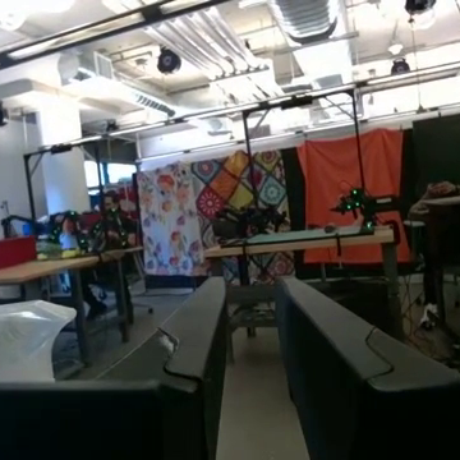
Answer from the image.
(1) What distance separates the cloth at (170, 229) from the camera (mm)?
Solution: 5261 millimeters.
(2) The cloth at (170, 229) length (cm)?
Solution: 136.4 centimeters.
